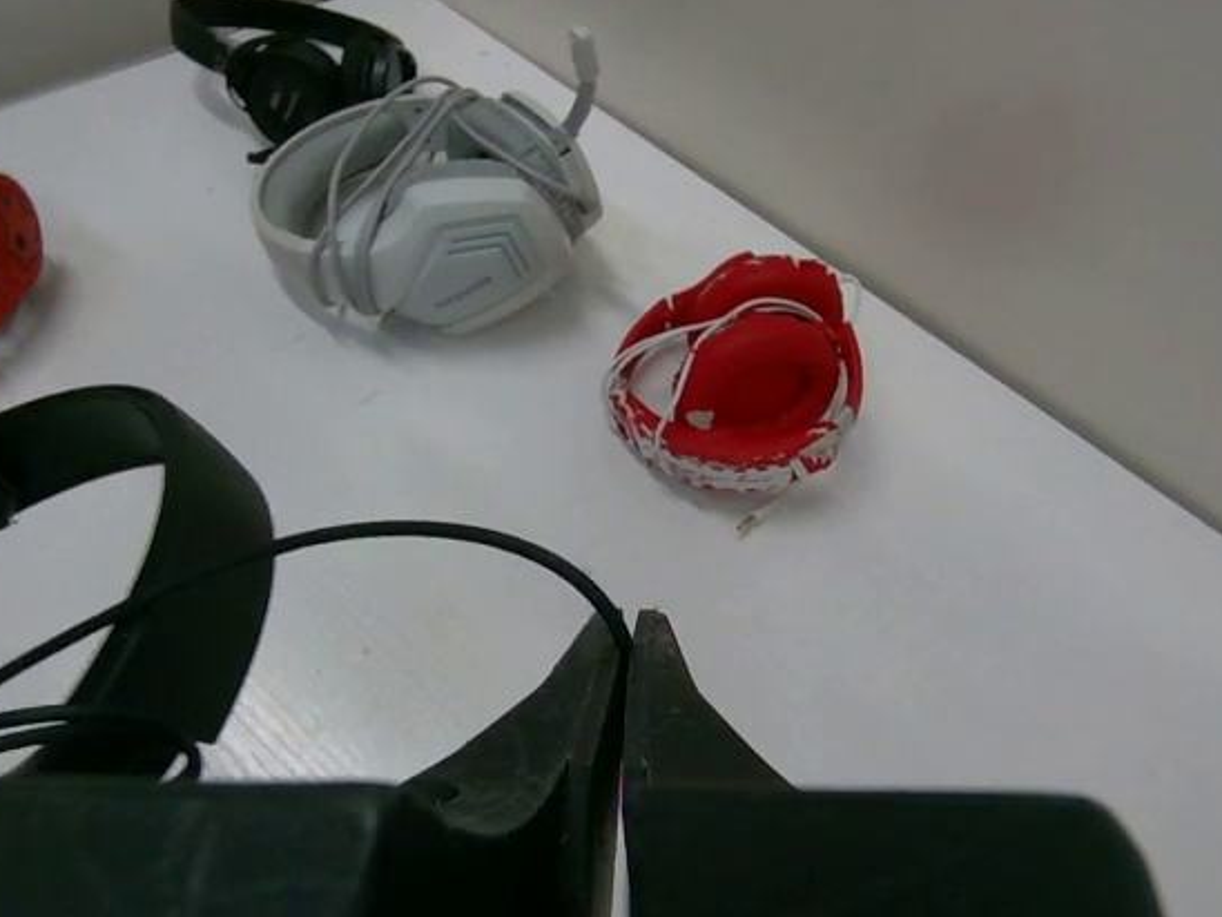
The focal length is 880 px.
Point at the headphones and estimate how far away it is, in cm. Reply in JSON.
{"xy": [438, 208], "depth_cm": 46.6}
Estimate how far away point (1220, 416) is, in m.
0.495
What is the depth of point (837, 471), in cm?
52.2
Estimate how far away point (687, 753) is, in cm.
8.6
